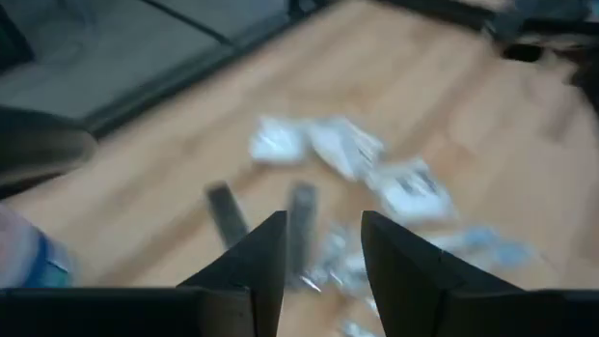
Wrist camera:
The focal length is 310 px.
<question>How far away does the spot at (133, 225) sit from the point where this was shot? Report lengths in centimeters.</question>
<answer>36.7 centimeters</answer>
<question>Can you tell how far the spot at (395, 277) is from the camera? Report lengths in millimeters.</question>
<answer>77 millimeters</answer>
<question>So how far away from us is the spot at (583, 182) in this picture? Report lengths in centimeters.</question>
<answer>37.3 centimeters</answer>
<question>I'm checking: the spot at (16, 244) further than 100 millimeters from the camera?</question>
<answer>Yep</answer>
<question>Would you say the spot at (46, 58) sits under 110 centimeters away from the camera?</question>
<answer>Nope</answer>
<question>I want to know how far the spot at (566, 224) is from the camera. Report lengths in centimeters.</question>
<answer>33.8 centimeters</answer>
